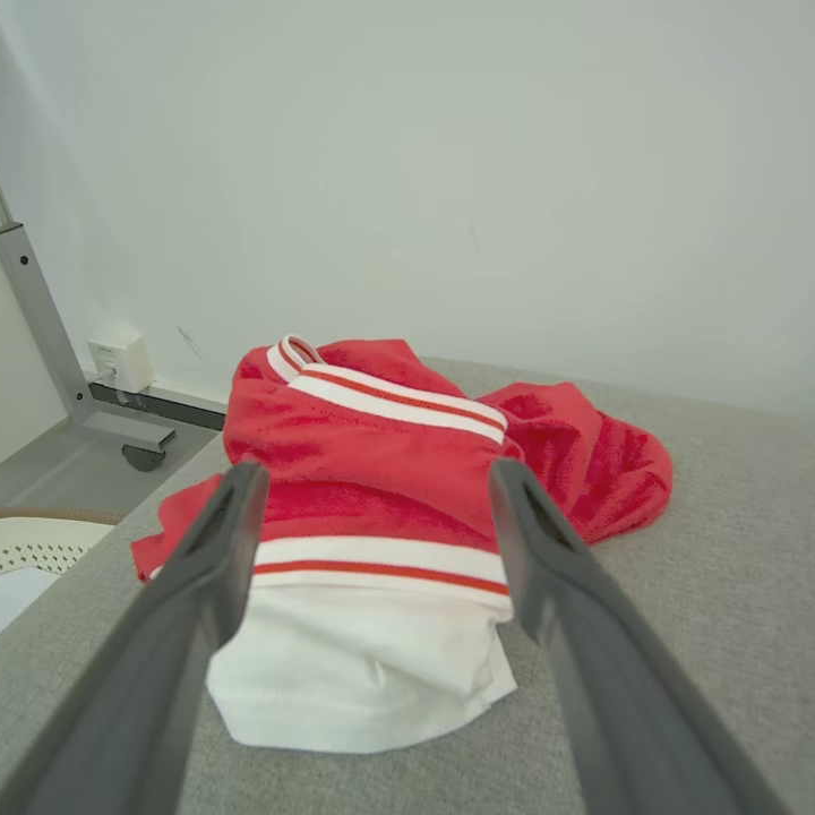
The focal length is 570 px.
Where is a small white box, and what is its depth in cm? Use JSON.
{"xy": [120, 352], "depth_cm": 91.0}
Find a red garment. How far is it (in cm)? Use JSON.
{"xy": [377, 445], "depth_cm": 18.6}
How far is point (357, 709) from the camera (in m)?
0.168
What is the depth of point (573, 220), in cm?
54.8
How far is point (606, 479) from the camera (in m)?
0.233
